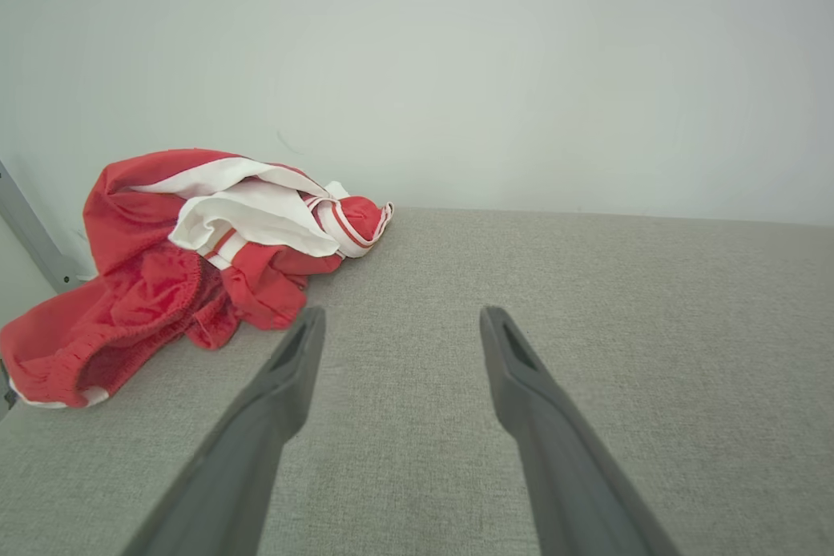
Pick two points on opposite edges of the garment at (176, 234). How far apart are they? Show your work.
Physical size ≈ 13.6 cm
Edges: (145, 156), (221, 345)
Apparent size = √((221 − 145)² + (345 − 156)²) = 204 px
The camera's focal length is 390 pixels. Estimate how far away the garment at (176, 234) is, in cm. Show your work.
Distance = focal length × physical size / apparent size = 390 × 13.6 / 204 = 26.0 cm
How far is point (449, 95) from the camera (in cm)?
52.0
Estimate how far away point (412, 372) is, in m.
0.25
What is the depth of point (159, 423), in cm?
24.0
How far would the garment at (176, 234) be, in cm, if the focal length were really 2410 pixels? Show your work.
Distance = focal length × physical size / apparent size = 2410 × 13.6 / 204 = 160.7 cm
